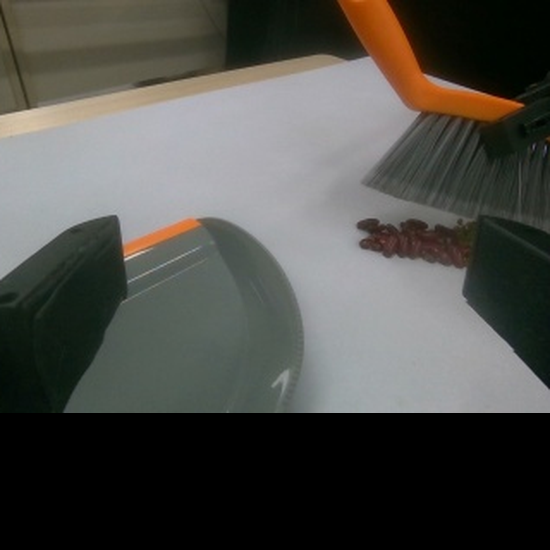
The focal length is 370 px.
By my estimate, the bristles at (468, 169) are 0.248 m from the camera.
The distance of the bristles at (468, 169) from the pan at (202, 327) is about 0.194 m.
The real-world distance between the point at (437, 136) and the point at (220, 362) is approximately 0.190 m.
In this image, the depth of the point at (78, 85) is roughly 1.358 m.
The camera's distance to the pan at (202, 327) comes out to 0.194 m.
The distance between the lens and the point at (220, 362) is 0.181 m.
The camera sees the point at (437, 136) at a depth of 0.246 m.
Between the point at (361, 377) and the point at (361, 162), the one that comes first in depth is the point at (361, 377).
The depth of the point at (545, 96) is 0.253 m.
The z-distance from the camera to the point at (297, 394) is 0.175 m.
